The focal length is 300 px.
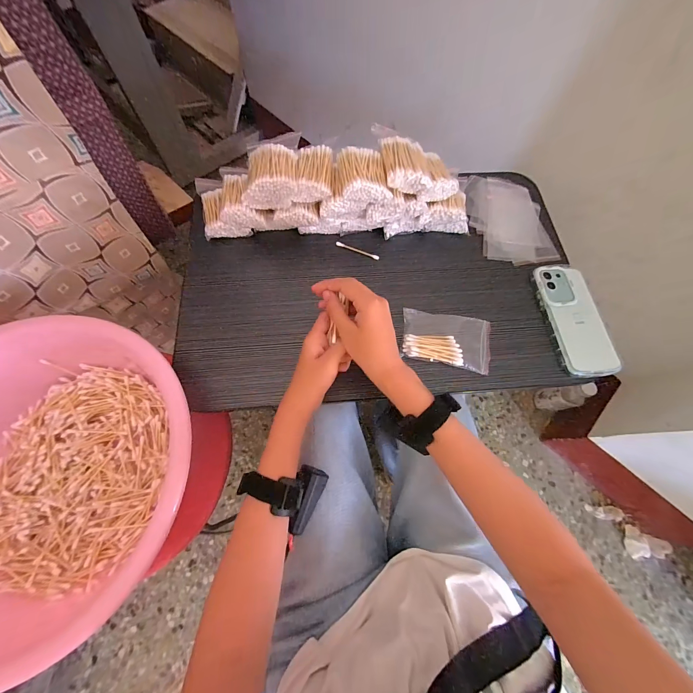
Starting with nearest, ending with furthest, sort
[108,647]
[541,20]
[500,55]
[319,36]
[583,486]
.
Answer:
[541,20]
[500,55]
[108,647]
[583,486]
[319,36]

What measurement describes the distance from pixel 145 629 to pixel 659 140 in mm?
1326

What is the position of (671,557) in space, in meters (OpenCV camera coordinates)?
(0.816, 0.529, 0.750)

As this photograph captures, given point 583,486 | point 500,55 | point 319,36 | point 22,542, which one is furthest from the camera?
point 319,36

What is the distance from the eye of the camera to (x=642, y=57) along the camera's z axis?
0.405 meters

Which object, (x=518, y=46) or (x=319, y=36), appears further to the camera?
(x=319, y=36)

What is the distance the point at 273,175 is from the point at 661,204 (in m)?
0.595

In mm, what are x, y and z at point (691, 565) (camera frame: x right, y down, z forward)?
(861, 547, 747)

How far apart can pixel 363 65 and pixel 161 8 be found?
0.968 m

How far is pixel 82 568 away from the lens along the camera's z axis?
0.344 m

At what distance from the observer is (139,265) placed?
1.730 feet

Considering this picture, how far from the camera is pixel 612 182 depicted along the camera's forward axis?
516 mm

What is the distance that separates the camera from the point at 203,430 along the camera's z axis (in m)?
0.399

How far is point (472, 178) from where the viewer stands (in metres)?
0.510

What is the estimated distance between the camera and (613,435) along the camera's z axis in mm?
641

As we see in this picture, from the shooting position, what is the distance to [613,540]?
0.764m

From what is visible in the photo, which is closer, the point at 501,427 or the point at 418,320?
the point at 418,320

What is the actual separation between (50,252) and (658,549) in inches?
55.19

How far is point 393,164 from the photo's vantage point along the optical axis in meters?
0.376

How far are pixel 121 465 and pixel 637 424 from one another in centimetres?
88.9

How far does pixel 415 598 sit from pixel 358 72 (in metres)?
1.280

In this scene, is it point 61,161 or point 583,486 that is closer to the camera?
point 61,161

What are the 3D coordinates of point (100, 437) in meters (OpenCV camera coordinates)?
(-0.327, 0.121, 0.398)
